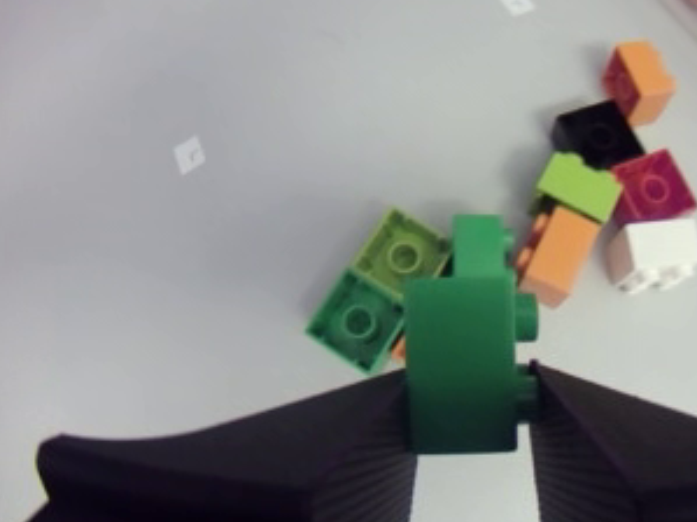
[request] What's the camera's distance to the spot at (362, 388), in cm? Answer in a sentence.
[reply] The distance from the camera to the spot at (362, 388) is 8.5 centimeters.
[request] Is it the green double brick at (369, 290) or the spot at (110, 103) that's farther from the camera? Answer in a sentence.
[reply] From the camera's viewpoint, the farther of the green double brick at (369, 290) and the spot at (110, 103) is the spot at (110, 103).
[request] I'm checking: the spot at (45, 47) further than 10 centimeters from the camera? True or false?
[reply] true
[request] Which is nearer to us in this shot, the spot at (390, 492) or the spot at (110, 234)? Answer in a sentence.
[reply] Between the spot at (390, 492) and the spot at (110, 234), the lens is nearest to the spot at (390, 492).
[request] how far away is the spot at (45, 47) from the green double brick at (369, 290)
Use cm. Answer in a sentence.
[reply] As the crow flies, the green double brick at (369, 290) to the spot at (45, 47) is 32.1 centimeters.
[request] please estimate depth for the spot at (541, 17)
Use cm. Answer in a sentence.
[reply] In this image, the depth of the spot at (541, 17) is roughly 25.8 centimeters.
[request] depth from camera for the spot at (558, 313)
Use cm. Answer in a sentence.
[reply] In this image, the depth of the spot at (558, 313) is roughly 21.3 centimeters.
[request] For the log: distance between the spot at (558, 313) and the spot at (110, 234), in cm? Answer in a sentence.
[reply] In the real scene, the spot at (558, 313) and the spot at (110, 234) are separated by 22.9 centimeters, point to point.
